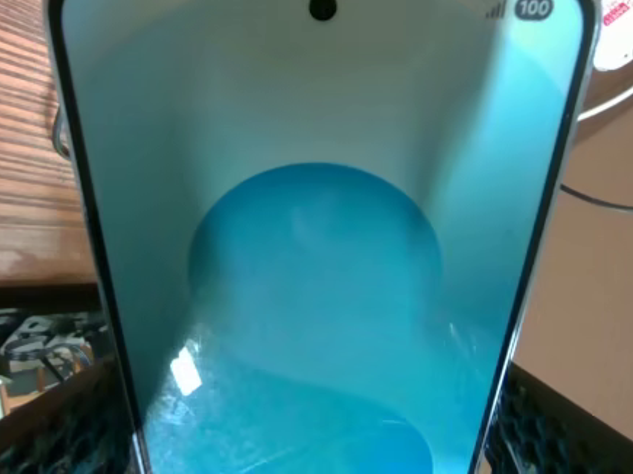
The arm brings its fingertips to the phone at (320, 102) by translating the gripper 2 millimeters right, 58 millimeters up and 8 millimeters back.
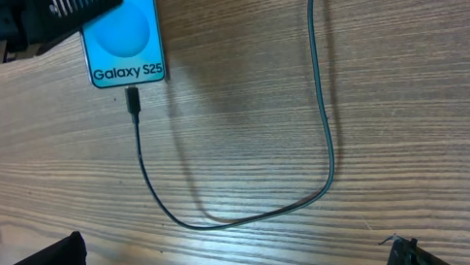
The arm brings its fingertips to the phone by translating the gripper 105 millimeters left, 37 millimeters up and 218 millimeters forward.
